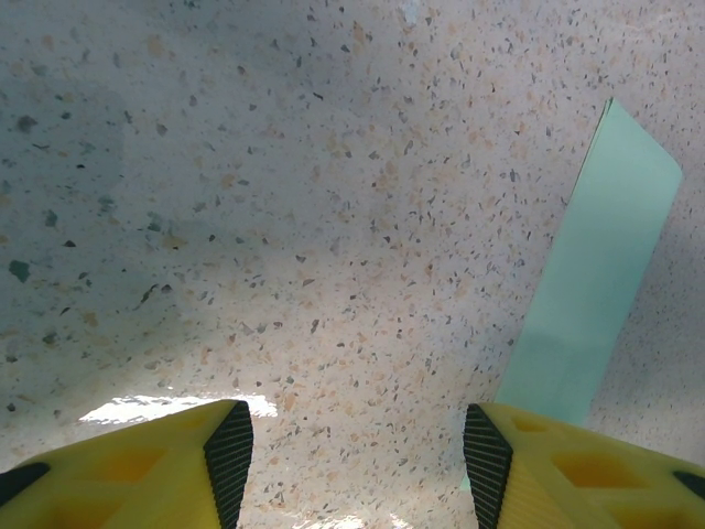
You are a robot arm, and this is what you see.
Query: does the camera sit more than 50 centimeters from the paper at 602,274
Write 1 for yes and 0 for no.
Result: 0
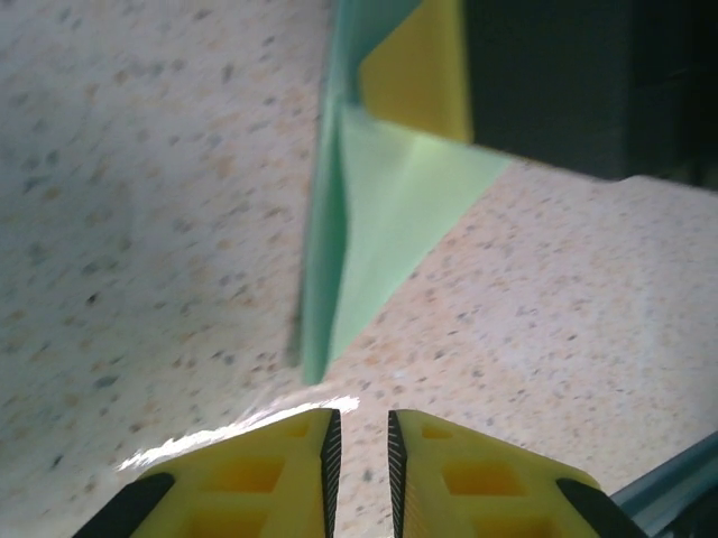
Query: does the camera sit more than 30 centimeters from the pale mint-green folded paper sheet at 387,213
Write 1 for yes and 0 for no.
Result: 0
